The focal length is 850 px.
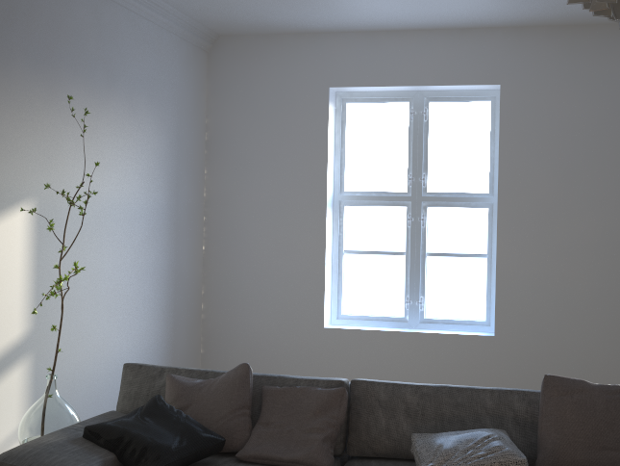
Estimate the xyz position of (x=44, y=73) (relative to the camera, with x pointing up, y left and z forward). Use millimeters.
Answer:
(794, 1322, 4323)

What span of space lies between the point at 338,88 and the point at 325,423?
314 cm

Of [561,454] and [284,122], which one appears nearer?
[561,454]

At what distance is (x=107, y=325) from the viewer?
4.98 meters

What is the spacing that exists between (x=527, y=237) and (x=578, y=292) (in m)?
0.49

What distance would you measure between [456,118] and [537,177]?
2.53 ft

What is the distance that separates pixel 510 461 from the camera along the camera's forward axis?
10.0 ft

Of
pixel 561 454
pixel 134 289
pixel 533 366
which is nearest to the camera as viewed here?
pixel 561 454

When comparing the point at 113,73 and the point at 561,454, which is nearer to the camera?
the point at 561,454

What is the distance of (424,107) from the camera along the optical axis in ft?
20.0

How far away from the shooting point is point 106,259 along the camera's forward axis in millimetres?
4956

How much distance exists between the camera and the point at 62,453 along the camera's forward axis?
3.17 metres

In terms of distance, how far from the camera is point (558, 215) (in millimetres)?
5650

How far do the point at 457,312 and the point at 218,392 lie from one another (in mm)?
2777

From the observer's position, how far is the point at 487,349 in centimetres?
577

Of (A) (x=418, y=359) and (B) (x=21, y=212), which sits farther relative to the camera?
(A) (x=418, y=359)

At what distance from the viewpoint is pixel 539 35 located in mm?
5683

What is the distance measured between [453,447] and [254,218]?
10.9ft

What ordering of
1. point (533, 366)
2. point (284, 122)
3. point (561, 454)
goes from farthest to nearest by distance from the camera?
point (284, 122), point (533, 366), point (561, 454)

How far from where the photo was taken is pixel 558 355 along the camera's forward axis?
5644 millimetres

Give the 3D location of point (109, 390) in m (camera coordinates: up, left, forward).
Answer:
(-0.92, 1.17, 5.02)

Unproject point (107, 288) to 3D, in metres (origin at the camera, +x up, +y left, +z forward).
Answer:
(-0.32, 1.17, 4.97)

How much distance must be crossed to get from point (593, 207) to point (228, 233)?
102 inches
